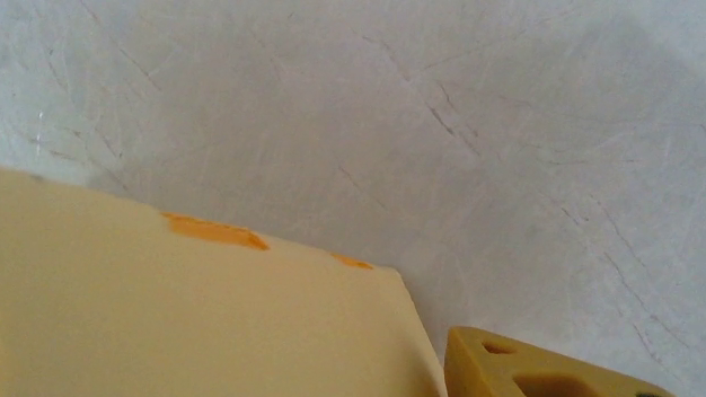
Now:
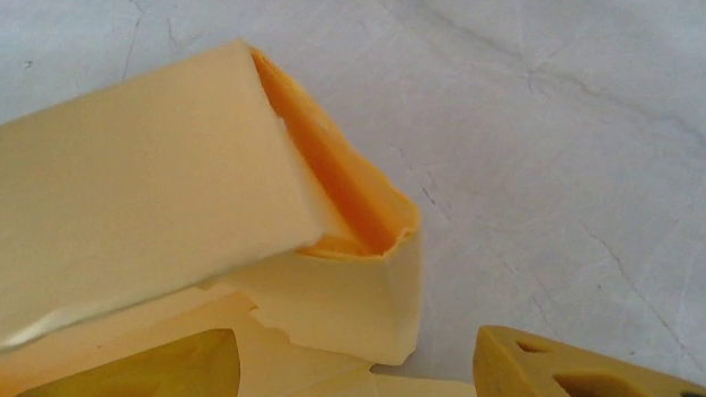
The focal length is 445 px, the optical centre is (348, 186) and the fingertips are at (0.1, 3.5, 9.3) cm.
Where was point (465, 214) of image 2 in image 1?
[500, 145]
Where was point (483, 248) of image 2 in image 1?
[532, 194]
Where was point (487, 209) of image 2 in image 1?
[536, 128]
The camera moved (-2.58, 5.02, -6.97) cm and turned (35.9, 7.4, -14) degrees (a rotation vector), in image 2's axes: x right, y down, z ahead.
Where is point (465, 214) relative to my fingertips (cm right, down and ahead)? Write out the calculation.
Match in image 1: (500, 145)
Lens distortion: small
Without the rotation = (500, 145) rotated by (-35.9, -7.4, 14) degrees = (426, 482)
Shift in y = 482 - 214 = 268 px
Pixels from centre = 482 - 186 = 296 px
Depth = (focal length * move down - pixels from centre * move ahead) / shift = (445 * 5.02 - 296 * (-6.97)) / 268 = (2233.9 - (-2063.12)) / 268 = 4297.02 / 268 = 16.0 cm
Right of the camera = (x - centre x) * depth / focal length = (465 - 348) * 16.0 / 445 = 4.2 cm
Down from the camera = (y - centre y) * depth / focal length = (214 - 186) * 16.0 / 445 = 1.0 cm
Offset = (right, down, depth) - fingertips = (4.2, 1.0, 16.0) - (0.1, 3.5, 9.3) = (4.1, -2.5, 6.7) cm
If I closed now, would that point be between the fingertips? no
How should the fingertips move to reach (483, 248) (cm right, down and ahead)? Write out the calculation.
Match in image 1: (532, 194)
Lens distortion: small
Without the rotation = (532, 194) rotated by (-35.9, -7.4, 14) degrees = (459, 563)
Shift in y = 563 - 248 = 315 px
Pixels from centre = 563 - 186 = 377 px
Depth = (focal length * move down - pixels from centre * move ahead) / shift = (445 * 5.02 - 377 * (-6.97)) / 315 = (2233.9 - (-2627.69)) / 315 = 4861.59 / 315 = 15.4 cm
Right of the camera = (x - centre x) * depth / focal length = (483 - 348) * 15.4 / 445 = 4.7 cm
Down from the camera = (y - centre y) * depth / focal length = (248 - 186) * 15.4 / 445 = 2.1 cm
Offset = (right, down, depth) - fingertips = (4.7, 2.1, 15.4) - (0.1, 3.5, 9.3) = (4.6, -1.4, 6.1) cm
If I closed now, would that point be between the fingertips? no
